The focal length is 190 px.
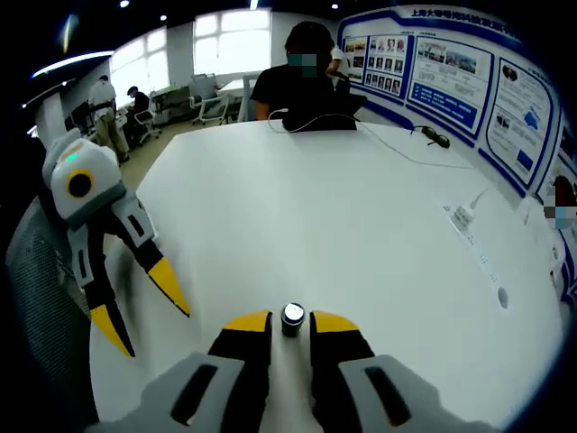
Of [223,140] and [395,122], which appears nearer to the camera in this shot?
[223,140]

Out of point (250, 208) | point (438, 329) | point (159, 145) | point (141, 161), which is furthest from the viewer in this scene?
point (159, 145)

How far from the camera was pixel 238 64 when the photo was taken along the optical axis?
2867 millimetres

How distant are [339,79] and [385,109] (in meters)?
1.23

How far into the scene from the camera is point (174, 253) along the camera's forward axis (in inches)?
7.64

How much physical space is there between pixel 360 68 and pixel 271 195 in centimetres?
377.7

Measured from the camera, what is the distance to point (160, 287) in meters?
0.11

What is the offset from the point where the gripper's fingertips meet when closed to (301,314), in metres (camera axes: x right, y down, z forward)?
(0.002, -0.006, -0.020)

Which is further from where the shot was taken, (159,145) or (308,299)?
(159,145)

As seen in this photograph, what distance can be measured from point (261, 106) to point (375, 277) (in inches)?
34.46

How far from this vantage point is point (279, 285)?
0.583 feet

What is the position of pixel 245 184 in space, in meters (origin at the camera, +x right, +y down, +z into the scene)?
(-0.072, -0.060, 0.289)

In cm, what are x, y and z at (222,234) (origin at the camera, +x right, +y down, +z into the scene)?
(-8.3, 1.5, 21.8)

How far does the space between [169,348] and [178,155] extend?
0.40 m

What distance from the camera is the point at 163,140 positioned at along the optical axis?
255.2cm

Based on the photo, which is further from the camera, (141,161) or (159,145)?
(159,145)

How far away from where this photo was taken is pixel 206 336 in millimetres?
136

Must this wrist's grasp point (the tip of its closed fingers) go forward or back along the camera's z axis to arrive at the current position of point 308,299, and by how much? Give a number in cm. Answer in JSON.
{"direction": "forward", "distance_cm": 4.3}

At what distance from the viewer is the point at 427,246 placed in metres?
0.21

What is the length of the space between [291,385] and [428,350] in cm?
13.9

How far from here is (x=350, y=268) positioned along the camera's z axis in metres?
0.19

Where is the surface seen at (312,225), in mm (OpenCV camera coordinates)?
(26, 3, 235)

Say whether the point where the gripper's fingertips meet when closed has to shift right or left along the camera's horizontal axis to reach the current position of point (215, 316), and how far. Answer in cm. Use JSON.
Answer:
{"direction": "left", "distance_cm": 7.5}

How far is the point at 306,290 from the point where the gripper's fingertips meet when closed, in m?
0.05

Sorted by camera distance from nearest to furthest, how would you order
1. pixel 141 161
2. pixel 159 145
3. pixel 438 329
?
pixel 438 329
pixel 141 161
pixel 159 145

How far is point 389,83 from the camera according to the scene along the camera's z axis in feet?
6.55

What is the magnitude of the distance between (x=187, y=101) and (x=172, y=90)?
0.47m
